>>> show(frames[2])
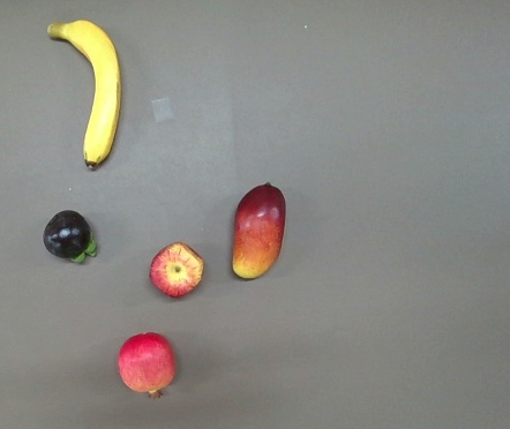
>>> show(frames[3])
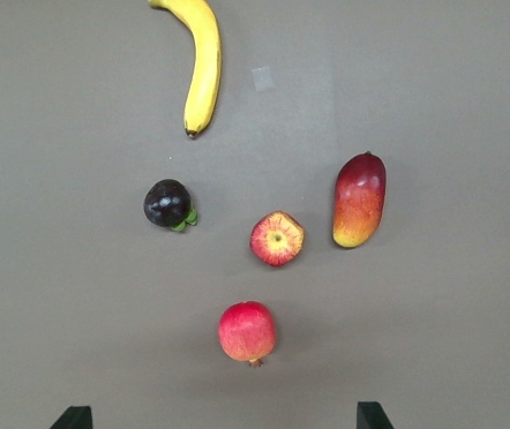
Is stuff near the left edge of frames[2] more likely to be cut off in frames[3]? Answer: no
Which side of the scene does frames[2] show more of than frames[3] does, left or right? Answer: right
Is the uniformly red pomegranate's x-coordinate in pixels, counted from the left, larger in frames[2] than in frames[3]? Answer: no
